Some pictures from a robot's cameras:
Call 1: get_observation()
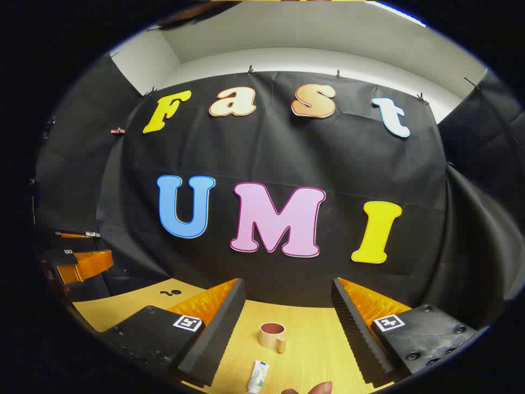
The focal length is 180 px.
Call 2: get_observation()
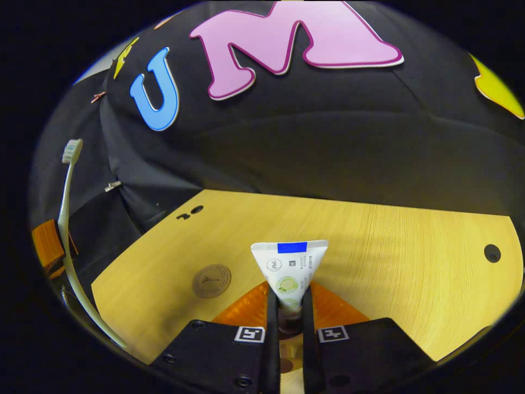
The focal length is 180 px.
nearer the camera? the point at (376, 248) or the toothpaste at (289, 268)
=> From the camera's viewpoint, the closer of the point at (376, 248) and the toothpaste at (289, 268) is the toothpaste at (289, 268).
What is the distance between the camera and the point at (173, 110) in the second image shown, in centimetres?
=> The point at (173, 110) in the second image shown has a depth from the camera of 40.1 cm.
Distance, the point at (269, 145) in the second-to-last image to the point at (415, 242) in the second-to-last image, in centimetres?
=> From the point at (269, 145) in the second-to-last image to the point at (415, 242) in the second-to-last image it is 83.0 cm.
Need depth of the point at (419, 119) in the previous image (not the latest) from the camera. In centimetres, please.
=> The z-distance from the camera to the point at (419, 119) in the previous image (not the latest) is 55.7 cm.
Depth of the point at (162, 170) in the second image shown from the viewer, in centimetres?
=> Looking through the camera, the point at (162, 170) in the second image shown is about 72.6 cm away.
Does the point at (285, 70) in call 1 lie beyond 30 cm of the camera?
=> yes
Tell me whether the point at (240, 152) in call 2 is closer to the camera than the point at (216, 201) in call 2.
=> yes
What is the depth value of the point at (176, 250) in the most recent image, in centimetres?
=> The camera sees the point at (176, 250) in the most recent image at a depth of 43.4 cm.
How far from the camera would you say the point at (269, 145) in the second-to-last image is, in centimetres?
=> The z-distance from the camera to the point at (269, 145) in the second-to-last image is 70.7 cm.
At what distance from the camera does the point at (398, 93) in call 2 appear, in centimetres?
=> The z-distance from the camera to the point at (398, 93) in call 2 is 15.1 cm.
